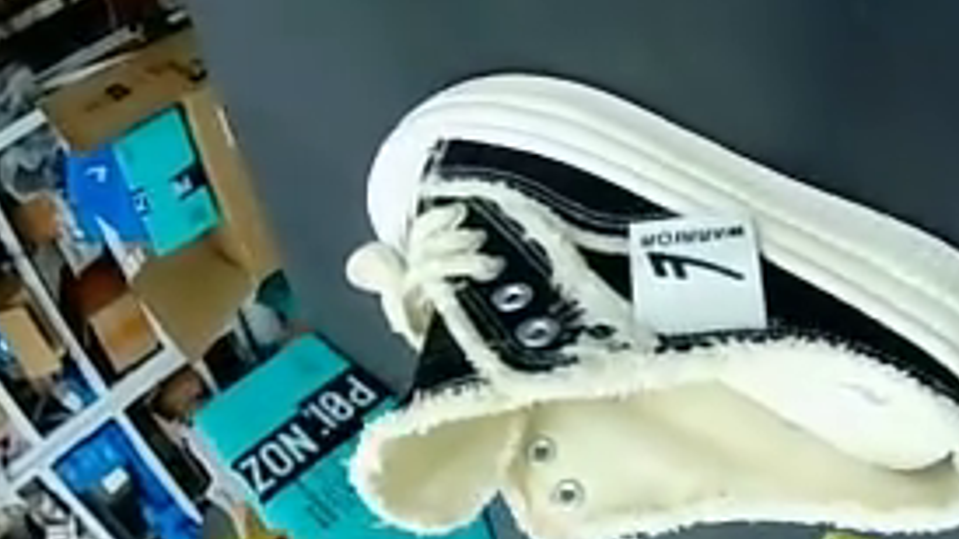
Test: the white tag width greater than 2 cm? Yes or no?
Yes.
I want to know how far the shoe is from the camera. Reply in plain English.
That's 17.9 cm.
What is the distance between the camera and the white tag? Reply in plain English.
The white tag sits about 19.3 cm away.
